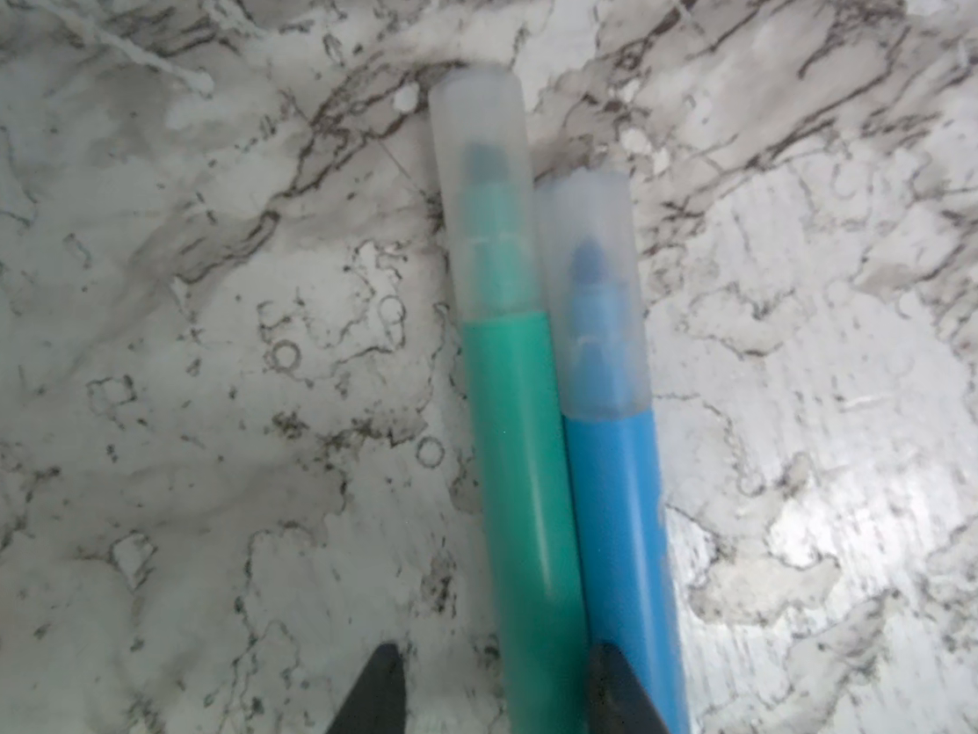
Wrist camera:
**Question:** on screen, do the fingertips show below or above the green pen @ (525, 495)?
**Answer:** The fingertips appear below the green pen @ (525, 495) in the image.

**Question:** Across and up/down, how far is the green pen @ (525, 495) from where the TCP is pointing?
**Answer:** Move the gripper 0.006 m to the right and 0.024 m up.

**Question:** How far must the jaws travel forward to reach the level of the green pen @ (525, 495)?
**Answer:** 0.012 m ahead.

